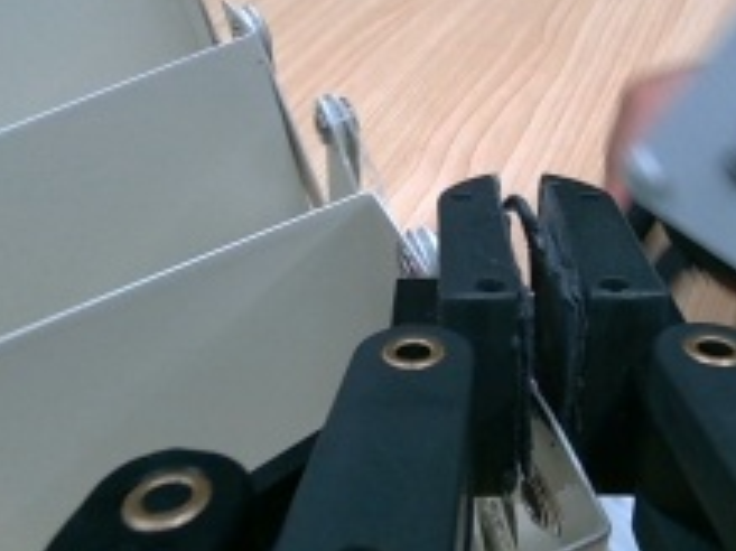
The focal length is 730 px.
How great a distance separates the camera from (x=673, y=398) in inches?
2.68

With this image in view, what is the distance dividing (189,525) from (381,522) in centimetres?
1.5

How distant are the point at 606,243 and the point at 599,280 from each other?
10 mm

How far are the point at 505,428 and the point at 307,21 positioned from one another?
0.445 m

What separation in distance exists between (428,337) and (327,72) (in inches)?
15.12

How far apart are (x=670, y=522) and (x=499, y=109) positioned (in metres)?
0.336

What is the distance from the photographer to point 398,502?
58 mm

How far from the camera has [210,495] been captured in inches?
2.49

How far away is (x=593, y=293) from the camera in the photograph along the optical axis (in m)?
0.080

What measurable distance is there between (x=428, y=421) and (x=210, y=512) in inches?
0.78

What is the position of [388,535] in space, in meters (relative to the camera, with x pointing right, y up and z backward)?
(0.002, -0.019, -0.055)

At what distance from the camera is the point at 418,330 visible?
0.080 m

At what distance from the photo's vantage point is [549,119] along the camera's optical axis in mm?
375

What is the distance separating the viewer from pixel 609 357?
82mm

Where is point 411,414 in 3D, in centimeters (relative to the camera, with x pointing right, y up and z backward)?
(0.4, -1.3, -6.8)

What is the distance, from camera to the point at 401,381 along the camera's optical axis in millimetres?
73

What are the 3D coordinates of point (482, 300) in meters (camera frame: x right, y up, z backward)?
(0.013, -0.003, -0.082)

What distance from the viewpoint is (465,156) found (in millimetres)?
366
